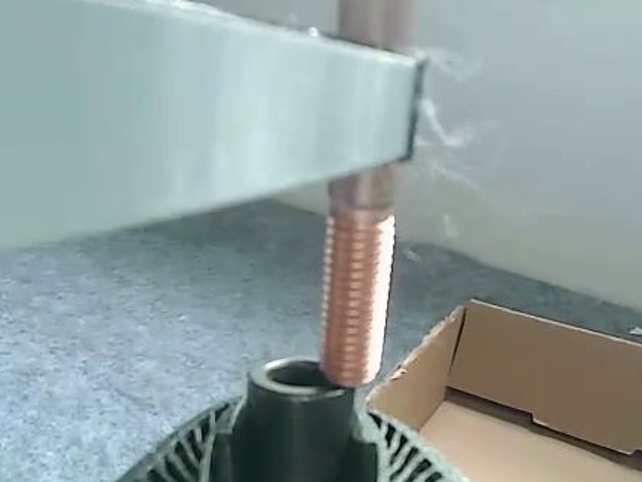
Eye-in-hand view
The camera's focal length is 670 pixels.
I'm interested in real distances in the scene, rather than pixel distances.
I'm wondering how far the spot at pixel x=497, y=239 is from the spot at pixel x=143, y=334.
28 centimetres
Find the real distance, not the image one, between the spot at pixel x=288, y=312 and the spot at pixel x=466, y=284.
14 centimetres
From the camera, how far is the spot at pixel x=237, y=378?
39 centimetres
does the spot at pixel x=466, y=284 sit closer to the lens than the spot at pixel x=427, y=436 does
No
